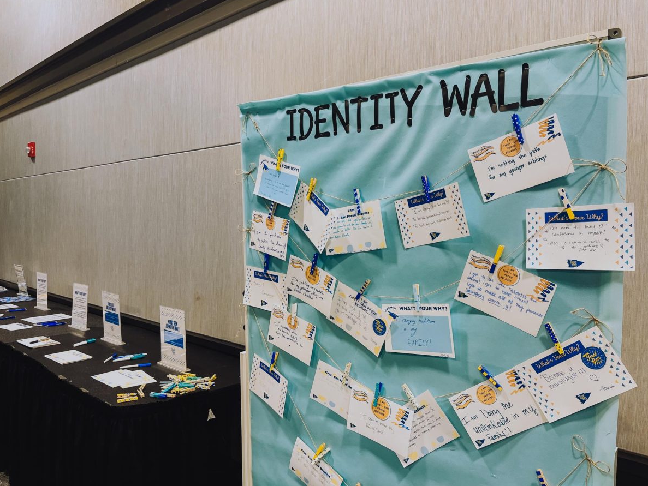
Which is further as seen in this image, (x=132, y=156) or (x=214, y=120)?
(x=132, y=156)

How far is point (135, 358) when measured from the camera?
2010mm

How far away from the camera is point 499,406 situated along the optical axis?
3.27 feet

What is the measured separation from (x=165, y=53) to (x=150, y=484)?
1.99 metres

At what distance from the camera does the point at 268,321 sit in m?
1.41

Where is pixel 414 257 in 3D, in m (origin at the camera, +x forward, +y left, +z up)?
(1.11, -0.22, -0.03)

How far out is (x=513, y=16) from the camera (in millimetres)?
1252

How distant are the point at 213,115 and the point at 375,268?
4.33 feet

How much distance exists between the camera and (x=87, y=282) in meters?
3.13

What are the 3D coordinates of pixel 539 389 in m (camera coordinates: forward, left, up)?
(0.95, -0.45, -0.31)

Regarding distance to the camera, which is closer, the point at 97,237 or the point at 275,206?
the point at 275,206

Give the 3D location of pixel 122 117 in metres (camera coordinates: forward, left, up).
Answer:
(2.68, 1.19, 0.74)

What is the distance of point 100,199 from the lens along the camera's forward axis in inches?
115

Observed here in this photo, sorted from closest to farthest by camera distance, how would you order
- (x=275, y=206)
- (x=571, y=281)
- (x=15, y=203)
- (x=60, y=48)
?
(x=571, y=281) → (x=275, y=206) → (x=60, y=48) → (x=15, y=203)

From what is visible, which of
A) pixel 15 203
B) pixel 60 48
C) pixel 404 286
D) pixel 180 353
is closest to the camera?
pixel 404 286

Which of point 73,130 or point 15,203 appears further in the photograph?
point 15,203

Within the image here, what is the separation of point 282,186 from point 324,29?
0.73 metres

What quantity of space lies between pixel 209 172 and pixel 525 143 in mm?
1549

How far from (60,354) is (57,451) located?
42cm

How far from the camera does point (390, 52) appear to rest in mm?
1512

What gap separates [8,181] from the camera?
410 cm

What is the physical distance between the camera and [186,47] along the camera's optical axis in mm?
2233

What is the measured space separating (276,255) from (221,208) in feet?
2.77
